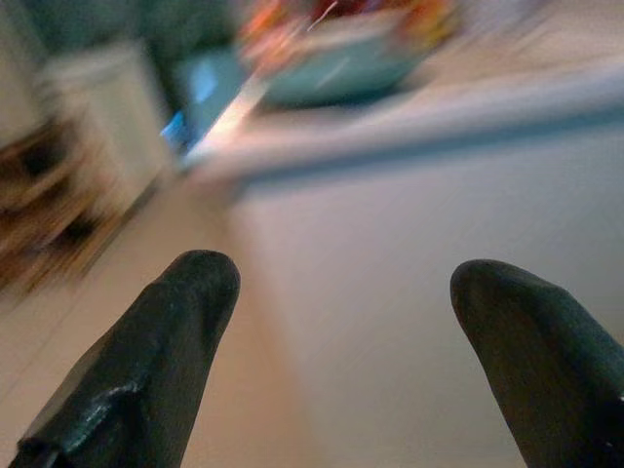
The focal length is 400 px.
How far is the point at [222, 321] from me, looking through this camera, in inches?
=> Its depth is about 3.7 inches.
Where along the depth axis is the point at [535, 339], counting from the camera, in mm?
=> It's roughly 70 millimetres from the lens.
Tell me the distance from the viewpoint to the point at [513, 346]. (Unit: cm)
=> 7.8 centimetres, roughly.
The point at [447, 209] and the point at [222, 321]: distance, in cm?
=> That's roughly 44.3 centimetres.
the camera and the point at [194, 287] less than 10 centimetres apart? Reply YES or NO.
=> YES
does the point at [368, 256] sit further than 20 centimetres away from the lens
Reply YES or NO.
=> YES
